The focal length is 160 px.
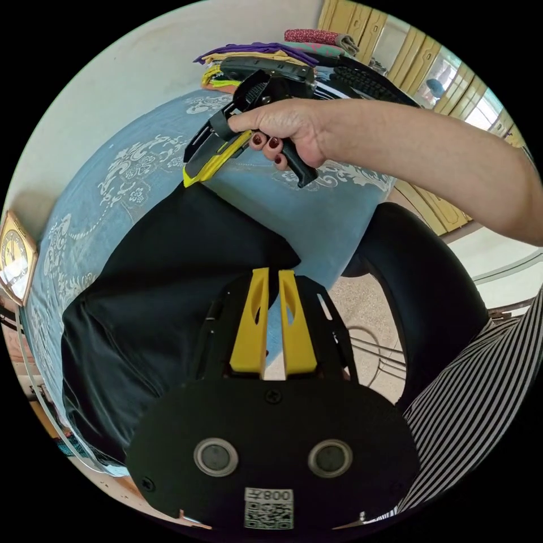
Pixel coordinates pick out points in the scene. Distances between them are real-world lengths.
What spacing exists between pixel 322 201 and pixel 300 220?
0.310ft

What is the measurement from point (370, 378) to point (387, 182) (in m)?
1.479

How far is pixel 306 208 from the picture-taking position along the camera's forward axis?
0.372 m

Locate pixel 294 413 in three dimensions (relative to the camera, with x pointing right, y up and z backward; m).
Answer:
(0.007, -0.047, -0.042)

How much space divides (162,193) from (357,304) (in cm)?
139.6

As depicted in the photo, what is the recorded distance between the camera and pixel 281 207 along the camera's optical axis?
36.4 centimetres

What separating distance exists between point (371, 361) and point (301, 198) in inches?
56.29

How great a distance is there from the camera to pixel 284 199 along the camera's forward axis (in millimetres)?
370

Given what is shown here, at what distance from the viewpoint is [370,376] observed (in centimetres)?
108.6

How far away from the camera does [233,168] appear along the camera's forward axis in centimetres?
37.8

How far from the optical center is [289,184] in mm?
382

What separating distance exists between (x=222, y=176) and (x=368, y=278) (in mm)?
1329

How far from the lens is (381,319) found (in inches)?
47.10

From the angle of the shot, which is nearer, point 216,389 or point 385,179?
point 216,389

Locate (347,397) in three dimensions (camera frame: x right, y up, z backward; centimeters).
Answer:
(2.7, -4.5, -4.5)

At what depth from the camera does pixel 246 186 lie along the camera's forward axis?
369 millimetres

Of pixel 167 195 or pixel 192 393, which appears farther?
pixel 167 195

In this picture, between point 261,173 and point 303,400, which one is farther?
point 261,173

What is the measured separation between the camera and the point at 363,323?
1.171m

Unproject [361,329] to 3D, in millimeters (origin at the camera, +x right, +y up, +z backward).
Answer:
(730, -434, -1160)

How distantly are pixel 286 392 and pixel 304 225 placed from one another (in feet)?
1.174
